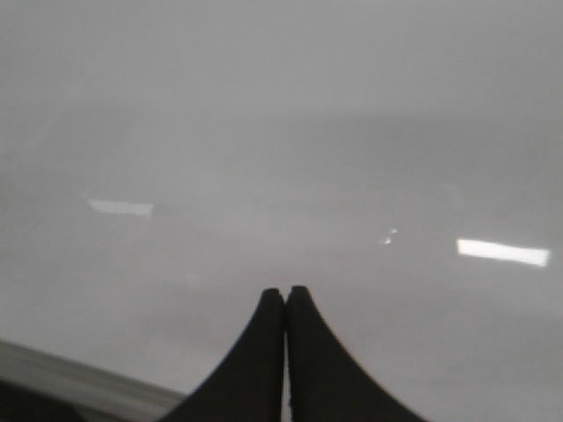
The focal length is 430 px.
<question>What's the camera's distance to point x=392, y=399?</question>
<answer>~6.7 centimeters</answer>
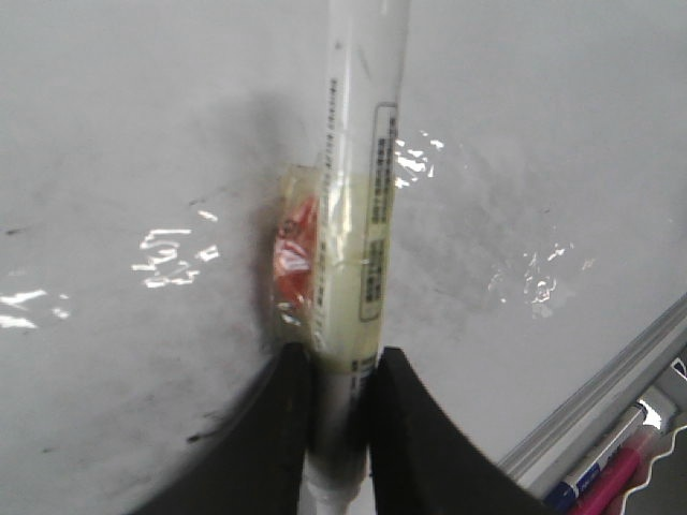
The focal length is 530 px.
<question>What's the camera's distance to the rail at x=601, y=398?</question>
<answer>~21.2 centimeters</answer>
